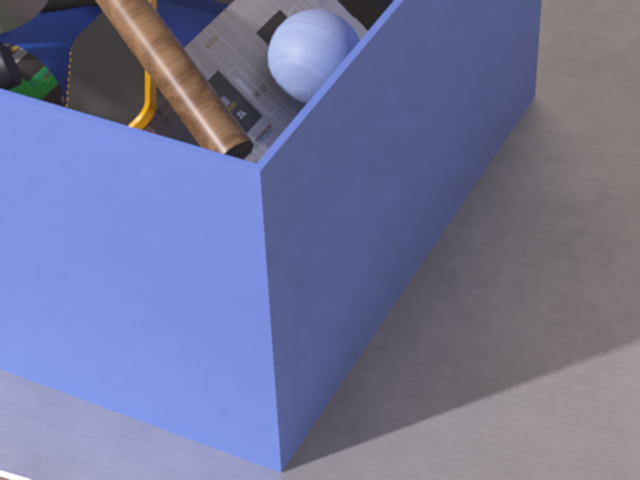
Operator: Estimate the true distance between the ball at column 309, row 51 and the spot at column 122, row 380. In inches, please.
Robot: Straight line: 8.6 in.
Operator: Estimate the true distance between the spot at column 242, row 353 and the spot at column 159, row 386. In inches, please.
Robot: Straight line: 3.0 in.
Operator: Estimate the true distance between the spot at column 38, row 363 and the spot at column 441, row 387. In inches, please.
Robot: Straight line: 9.5 in.
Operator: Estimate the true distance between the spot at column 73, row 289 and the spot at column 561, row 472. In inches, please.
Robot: Straight line: 11.6 in.
